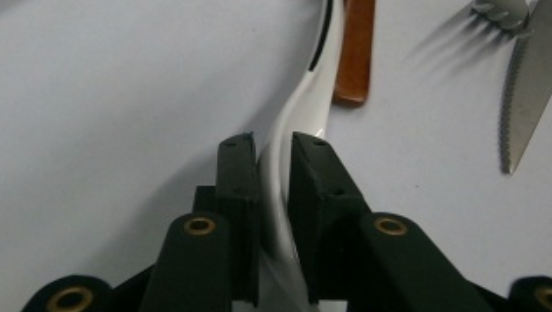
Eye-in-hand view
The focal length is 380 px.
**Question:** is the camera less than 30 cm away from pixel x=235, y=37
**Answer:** yes

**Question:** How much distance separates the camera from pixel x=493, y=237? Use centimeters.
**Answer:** From the viewpoint of this photo, pixel x=493, y=237 is 13.3 cm away.

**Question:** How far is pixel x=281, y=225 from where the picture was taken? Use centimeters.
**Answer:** Pixel x=281, y=225 has a depth from the camera of 9.1 cm.

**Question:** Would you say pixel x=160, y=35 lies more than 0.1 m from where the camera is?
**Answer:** yes

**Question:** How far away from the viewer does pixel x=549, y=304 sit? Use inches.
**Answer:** Looking through the camera, pixel x=549, y=304 is about 2.3 in away.

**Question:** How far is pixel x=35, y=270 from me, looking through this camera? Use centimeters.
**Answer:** Pixel x=35, y=270 lies at roughly 10.0 cm from the camera.

